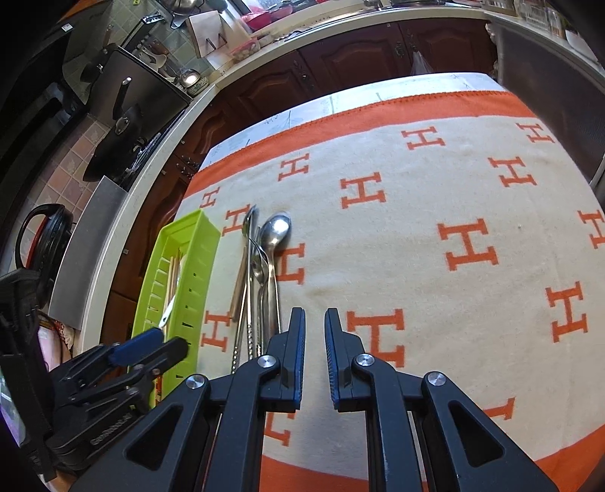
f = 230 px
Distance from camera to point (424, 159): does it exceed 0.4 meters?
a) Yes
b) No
b
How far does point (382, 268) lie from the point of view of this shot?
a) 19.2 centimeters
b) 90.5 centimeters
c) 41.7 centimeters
a
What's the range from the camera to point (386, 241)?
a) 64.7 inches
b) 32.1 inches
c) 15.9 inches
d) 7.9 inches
d
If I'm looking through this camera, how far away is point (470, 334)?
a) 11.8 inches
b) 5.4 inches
b
